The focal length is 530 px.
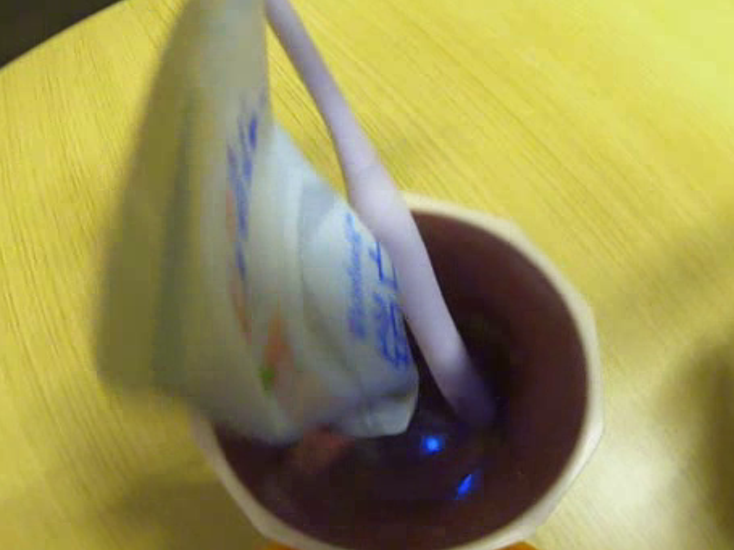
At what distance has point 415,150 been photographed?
22.6 cm

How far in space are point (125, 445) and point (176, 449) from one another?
0.078ft

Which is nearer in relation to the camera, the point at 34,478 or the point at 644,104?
the point at 34,478

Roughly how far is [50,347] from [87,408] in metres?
0.04

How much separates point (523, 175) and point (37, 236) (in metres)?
0.23

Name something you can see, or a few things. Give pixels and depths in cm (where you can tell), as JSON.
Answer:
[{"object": "pale pink toothbrush", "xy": [360, 168]}, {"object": "white toothpaste tube", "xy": [278, 281]}, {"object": "beige cup", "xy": [523, 345]}, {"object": "wooden desktop", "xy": [633, 120], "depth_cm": 22.6}]

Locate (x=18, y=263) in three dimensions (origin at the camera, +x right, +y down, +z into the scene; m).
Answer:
(-0.174, -0.008, 0.215)

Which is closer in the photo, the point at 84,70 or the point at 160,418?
the point at 160,418

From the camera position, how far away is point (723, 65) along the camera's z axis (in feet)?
0.79

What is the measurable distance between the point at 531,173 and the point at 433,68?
0.273ft

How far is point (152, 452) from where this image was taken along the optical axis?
184 mm

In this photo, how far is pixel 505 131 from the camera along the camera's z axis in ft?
0.75

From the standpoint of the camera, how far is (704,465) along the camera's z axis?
165 mm

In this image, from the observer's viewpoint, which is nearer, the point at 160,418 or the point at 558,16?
the point at 160,418

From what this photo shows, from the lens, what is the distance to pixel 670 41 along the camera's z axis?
0.818 feet

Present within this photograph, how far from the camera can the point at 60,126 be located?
242 mm

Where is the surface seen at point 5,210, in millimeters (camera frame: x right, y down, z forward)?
(-193, -40, 225)

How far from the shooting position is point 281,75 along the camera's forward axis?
23.9 centimetres
